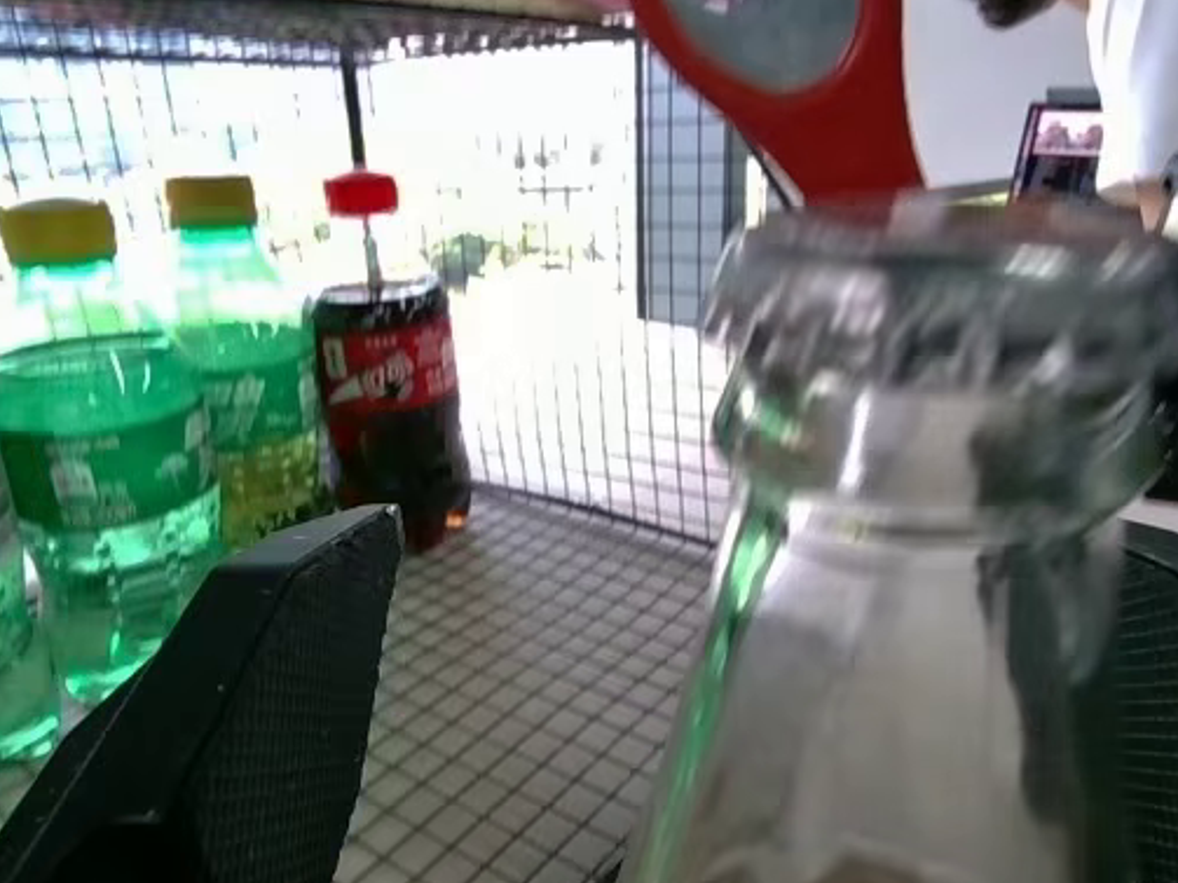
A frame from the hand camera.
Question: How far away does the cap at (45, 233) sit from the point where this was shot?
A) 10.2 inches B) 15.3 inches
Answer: A) 10.2 inches

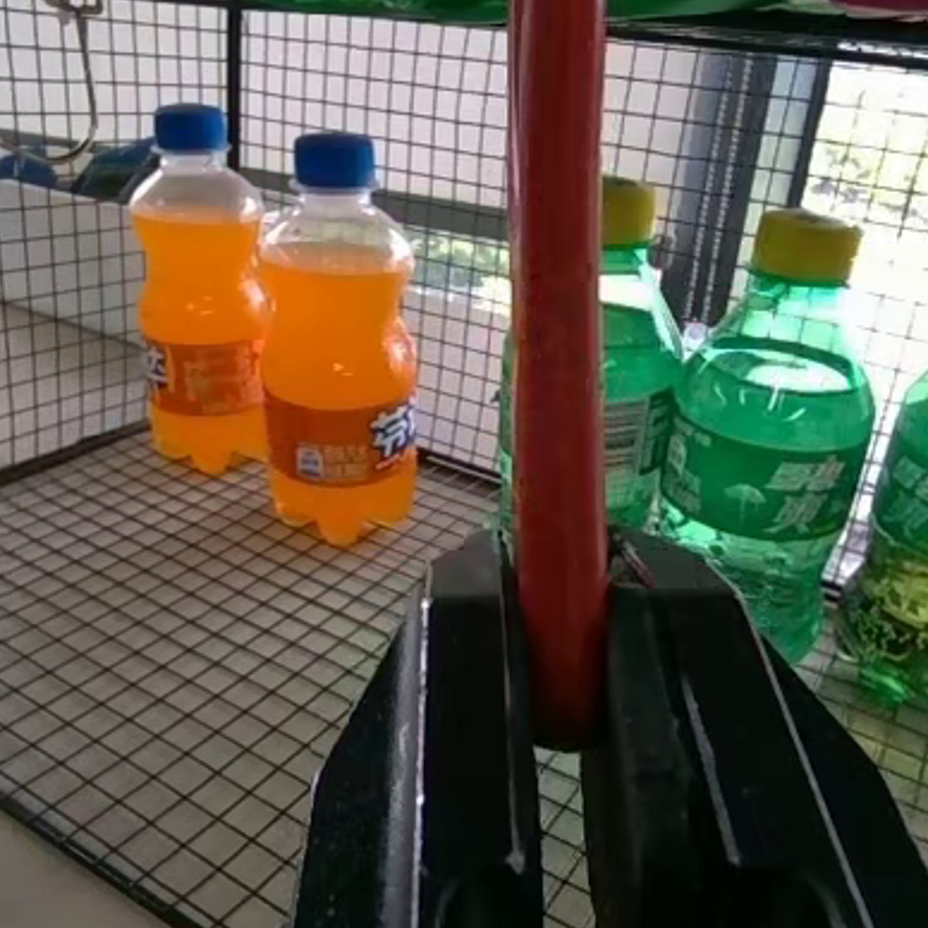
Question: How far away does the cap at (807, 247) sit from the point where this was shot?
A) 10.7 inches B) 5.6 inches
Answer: A) 10.7 inches

